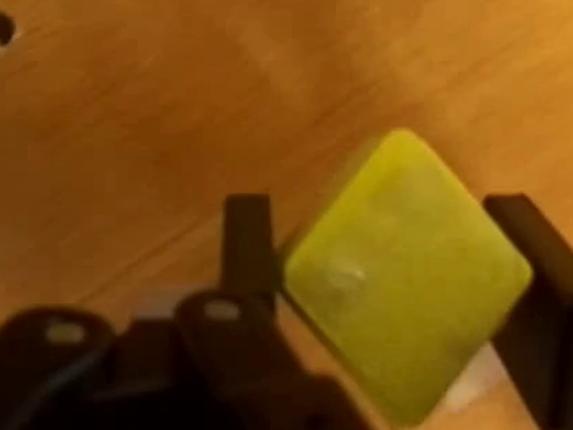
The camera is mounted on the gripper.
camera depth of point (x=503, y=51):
25.9cm
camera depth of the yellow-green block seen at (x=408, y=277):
15.3cm
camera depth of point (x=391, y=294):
15.3cm
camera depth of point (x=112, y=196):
25.4cm
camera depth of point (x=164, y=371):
12.0cm
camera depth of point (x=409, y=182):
15.3cm
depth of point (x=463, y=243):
15.3cm
